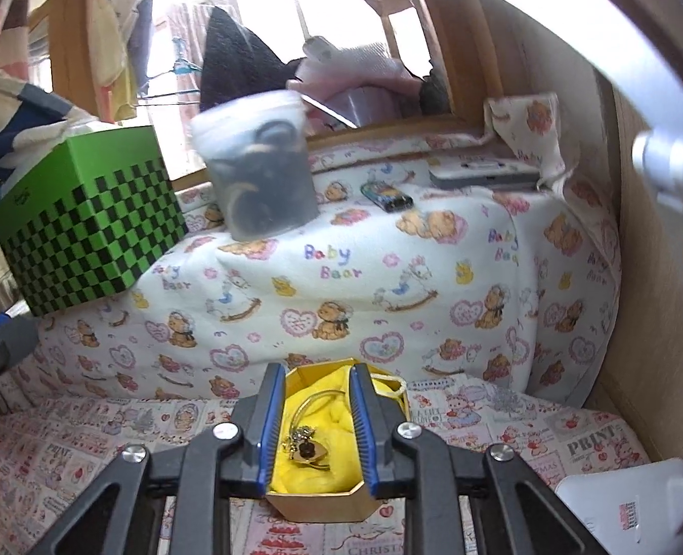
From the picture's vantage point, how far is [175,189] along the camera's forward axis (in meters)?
0.32

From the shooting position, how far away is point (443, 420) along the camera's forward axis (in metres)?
0.21

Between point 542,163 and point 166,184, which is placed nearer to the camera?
point 542,163

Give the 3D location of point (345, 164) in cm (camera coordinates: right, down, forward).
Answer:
(0.5, -11.0, 29.0)

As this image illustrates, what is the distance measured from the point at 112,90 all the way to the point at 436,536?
0.80m

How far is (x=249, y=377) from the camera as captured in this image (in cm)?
26.2

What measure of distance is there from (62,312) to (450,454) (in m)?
0.37

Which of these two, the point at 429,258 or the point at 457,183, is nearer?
the point at 429,258

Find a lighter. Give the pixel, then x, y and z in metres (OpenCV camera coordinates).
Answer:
(386,197), at (0.033, -0.059, 0.222)

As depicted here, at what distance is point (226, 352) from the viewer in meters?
0.25

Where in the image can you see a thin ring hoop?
(315, 401)

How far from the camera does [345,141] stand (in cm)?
31.3

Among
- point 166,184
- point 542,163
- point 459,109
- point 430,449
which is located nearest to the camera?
point 430,449

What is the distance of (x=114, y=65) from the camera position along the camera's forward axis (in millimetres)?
385

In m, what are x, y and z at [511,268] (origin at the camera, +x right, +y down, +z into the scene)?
(0.130, -0.008, 0.212)

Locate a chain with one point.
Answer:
[310, 450]

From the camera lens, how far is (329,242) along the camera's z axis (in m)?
0.21

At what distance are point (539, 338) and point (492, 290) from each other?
0.08 m

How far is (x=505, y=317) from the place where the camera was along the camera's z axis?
0.23 metres

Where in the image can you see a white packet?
[624, 513]

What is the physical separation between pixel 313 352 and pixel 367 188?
0.484 feet

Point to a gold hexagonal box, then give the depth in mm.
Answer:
[320, 505], 138 mm
